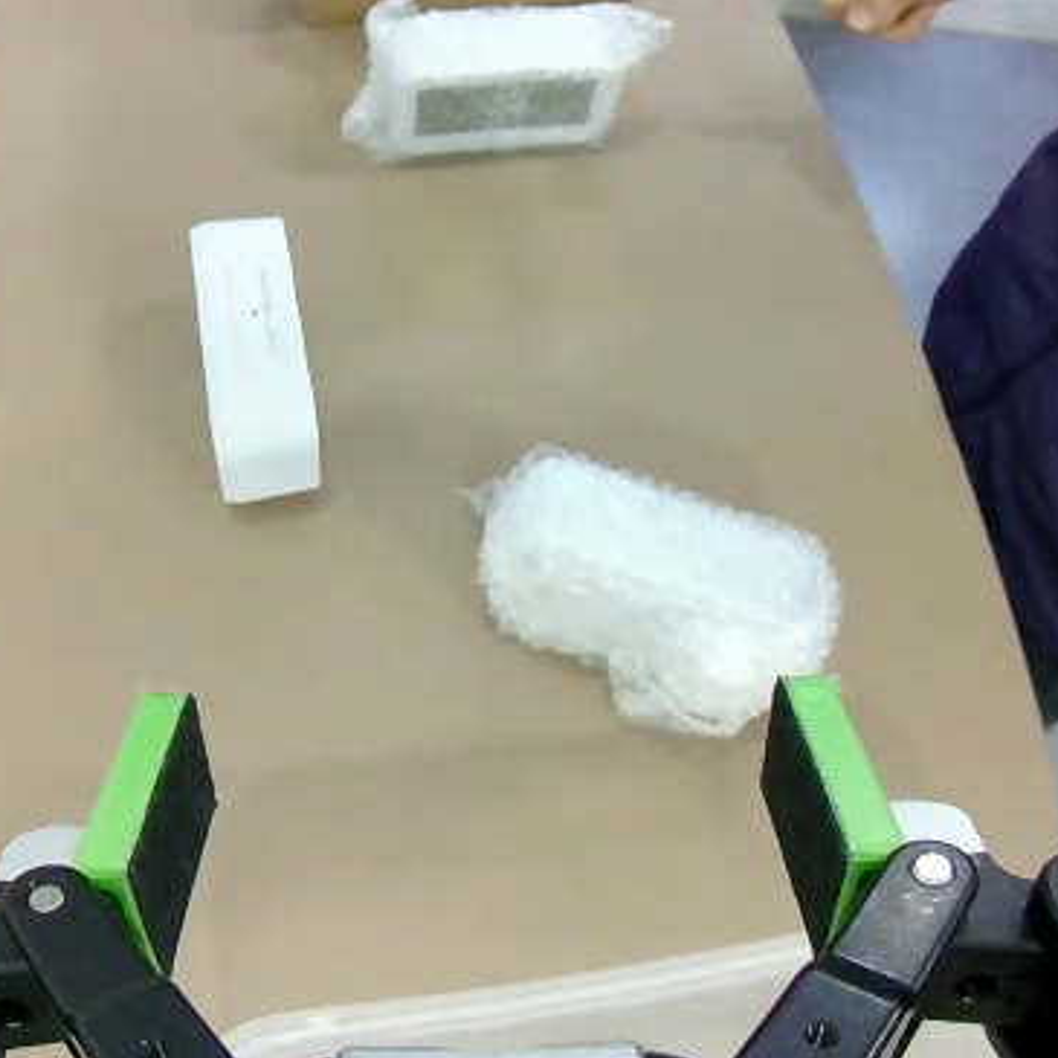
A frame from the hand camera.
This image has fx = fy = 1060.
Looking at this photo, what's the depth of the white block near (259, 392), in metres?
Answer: I'd say 0.467 metres.
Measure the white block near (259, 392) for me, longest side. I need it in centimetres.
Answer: My estimate is 13.8 centimetres.
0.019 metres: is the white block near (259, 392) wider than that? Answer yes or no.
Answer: yes
